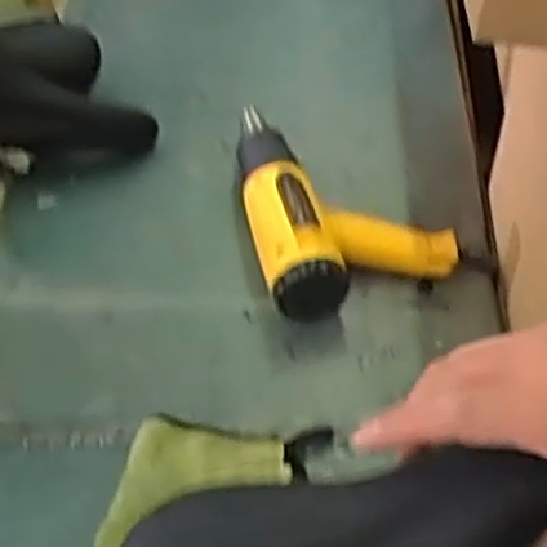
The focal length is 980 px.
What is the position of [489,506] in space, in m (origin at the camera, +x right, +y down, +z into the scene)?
(0.095, 0.102, 0.426)

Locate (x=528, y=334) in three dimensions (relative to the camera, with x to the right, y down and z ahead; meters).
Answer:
(0.119, 0.029, 0.449)

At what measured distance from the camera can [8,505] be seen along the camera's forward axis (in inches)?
30.80

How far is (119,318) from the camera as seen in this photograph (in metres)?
0.912

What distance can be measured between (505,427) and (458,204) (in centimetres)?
66.2

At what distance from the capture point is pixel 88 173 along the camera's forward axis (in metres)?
1.070

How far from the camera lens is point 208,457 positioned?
2.608 feet

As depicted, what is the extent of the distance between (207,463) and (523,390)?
417 millimetres

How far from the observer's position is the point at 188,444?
79.8 centimetres

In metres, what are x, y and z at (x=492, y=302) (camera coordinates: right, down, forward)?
(0.211, 0.028, 0.928)

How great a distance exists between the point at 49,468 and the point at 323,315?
0.280 metres

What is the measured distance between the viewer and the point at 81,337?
89.3 centimetres

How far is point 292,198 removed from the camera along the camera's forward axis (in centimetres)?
92.8

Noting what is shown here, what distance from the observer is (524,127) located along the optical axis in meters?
0.902

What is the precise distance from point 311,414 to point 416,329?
13.4 centimetres

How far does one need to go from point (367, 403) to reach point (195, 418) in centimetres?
14.9

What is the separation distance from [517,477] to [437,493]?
3.7 cm

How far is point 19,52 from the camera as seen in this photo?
3.457ft
